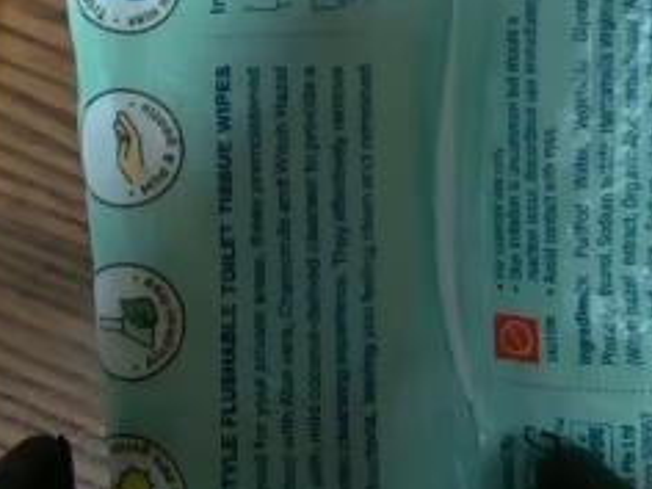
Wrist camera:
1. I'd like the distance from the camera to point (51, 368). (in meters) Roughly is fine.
0.13 m
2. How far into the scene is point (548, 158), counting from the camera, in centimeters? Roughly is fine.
9 cm
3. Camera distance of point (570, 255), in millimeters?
96 mm
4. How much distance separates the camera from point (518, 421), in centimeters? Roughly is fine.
10 cm
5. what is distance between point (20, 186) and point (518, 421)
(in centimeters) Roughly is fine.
8 cm
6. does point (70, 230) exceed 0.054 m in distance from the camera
yes
